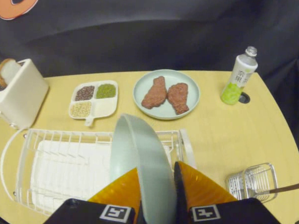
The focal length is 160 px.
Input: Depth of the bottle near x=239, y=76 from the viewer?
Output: Roughly 36.9 cm from the viewpoint.
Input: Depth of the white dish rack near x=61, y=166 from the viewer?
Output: Roughly 35.1 cm from the viewpoint.
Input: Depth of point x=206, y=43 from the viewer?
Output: Roughly 57.5 cm from the viewpoint.
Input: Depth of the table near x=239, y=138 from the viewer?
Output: Roughly 39.8 cm from the viewpoint.
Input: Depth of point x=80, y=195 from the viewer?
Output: Roughly 30.3 cm from the viewpoint.
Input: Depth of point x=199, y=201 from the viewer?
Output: Roughly 7.8 cm from the viewpoint.
